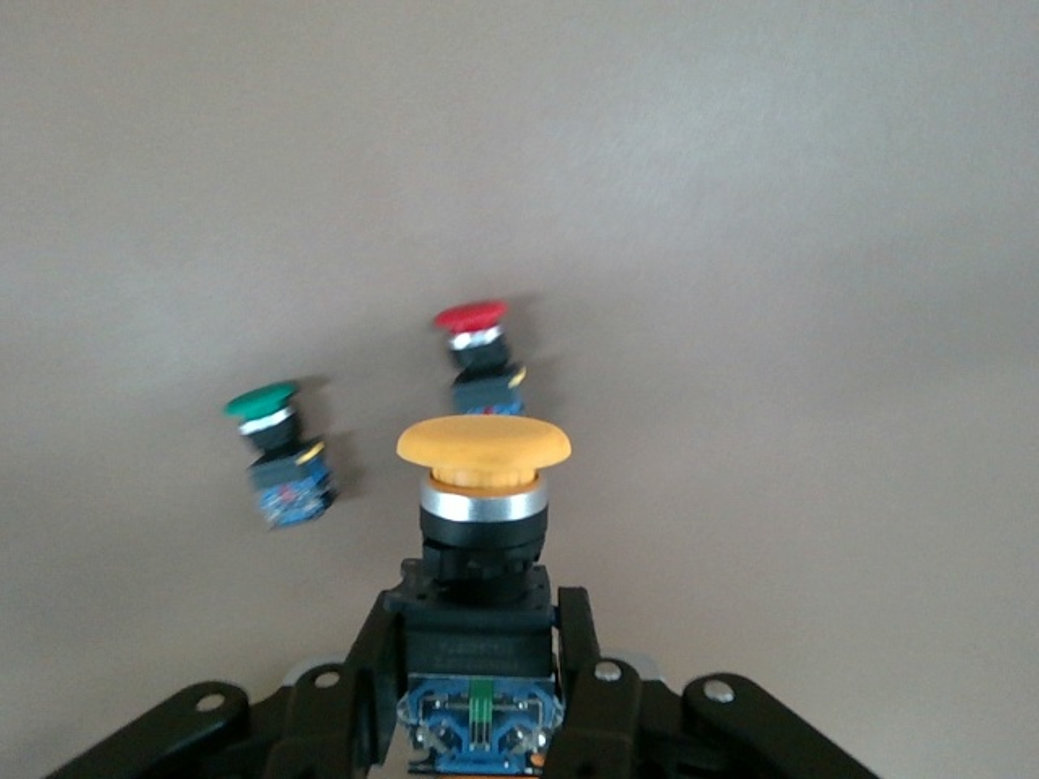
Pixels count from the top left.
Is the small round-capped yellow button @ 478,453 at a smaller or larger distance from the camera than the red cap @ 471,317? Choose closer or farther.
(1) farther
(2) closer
(2) closer
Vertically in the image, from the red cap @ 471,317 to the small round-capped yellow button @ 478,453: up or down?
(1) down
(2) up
(1) down
